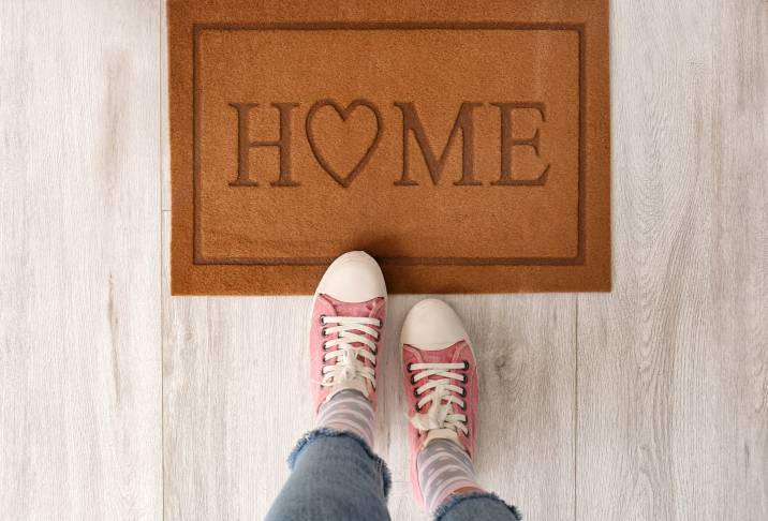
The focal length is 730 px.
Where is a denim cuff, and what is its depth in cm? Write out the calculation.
Location: (341, 434)
Opposite edges: (301, 437), (390, 473)
Size in pixels = sqrt((390 - 301)**2 + (473 - 437)**2) = 96 px
True size ~ 11.5 cm
Depth = focal length * true size / size in pixels = 730 * 11.5 / 96 = 87.4 cm
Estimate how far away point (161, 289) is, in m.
1.033
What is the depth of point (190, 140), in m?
1.026
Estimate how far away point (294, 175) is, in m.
1.027
